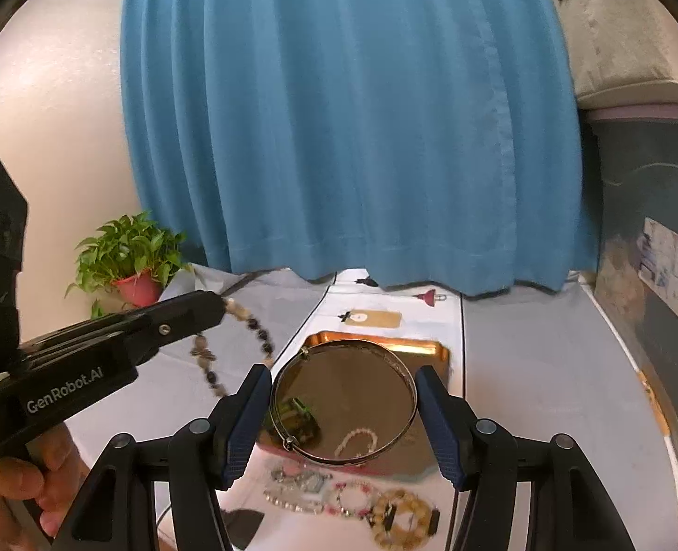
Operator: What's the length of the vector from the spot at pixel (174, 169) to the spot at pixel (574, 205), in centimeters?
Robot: Looks like 103.1 cm.
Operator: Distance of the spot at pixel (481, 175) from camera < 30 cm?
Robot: Nope.
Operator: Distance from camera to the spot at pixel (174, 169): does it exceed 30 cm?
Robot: Yep.
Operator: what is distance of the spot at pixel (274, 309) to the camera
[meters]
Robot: I'd estimate 0.671 m.
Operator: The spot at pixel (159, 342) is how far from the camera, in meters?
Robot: About 0.108 m.
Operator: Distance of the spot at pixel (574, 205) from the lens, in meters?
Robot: Depth: 0.420 m.
